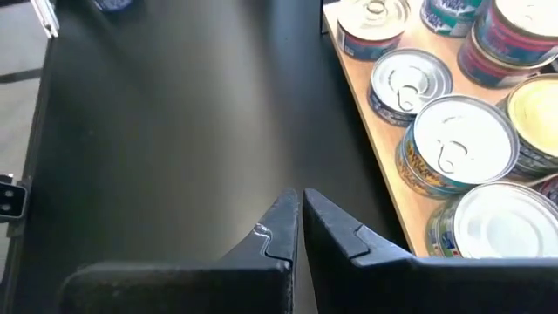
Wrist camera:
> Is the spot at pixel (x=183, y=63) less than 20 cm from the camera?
no
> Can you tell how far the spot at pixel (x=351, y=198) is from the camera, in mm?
about 342 mm
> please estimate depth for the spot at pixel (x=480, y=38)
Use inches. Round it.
about 12 in
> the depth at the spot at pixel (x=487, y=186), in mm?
about 228 mm
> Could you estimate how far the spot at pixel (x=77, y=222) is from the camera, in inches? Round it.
about 15 in
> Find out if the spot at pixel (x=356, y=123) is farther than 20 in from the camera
no
